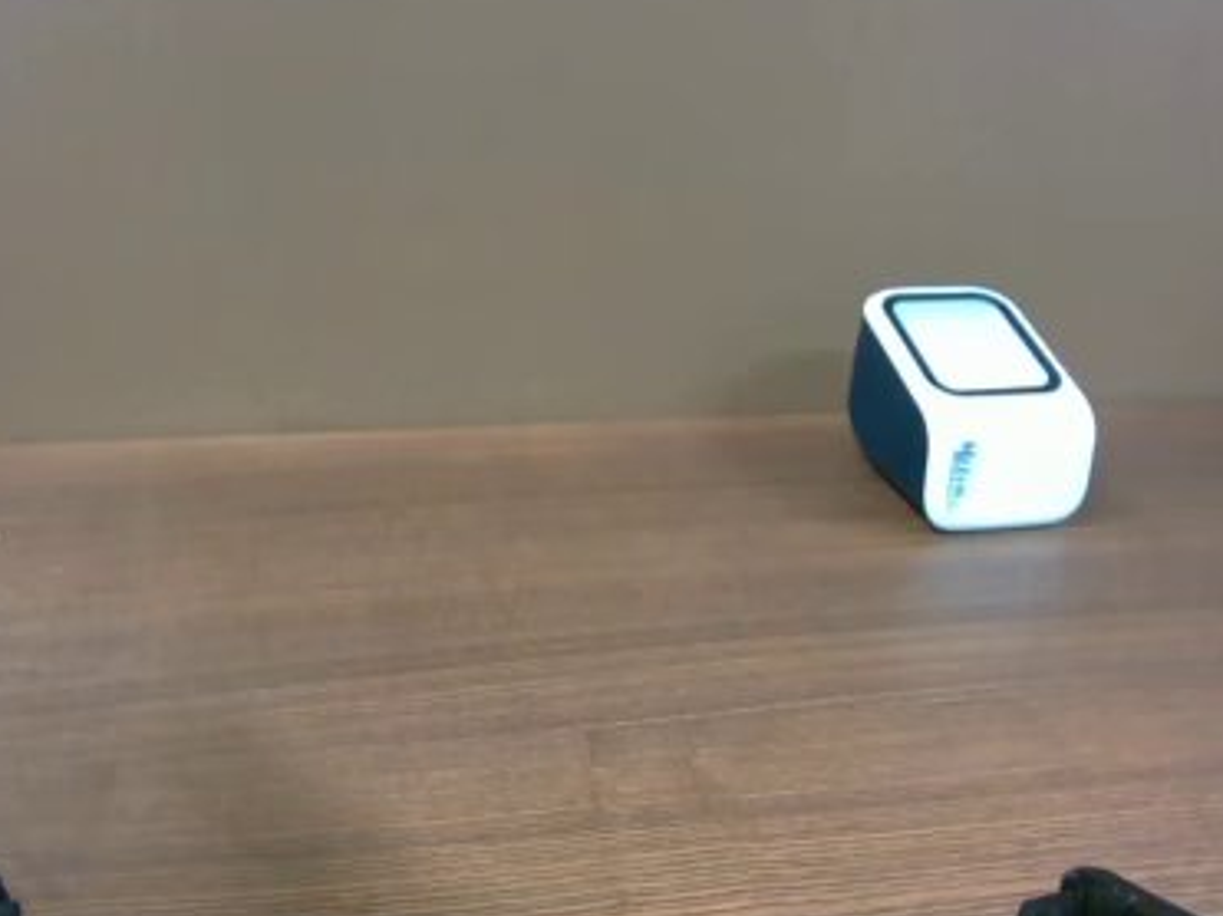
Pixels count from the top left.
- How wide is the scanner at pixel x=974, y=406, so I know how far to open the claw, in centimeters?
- 11.9 cm.
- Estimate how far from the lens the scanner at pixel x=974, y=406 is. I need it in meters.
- 0.503 m.
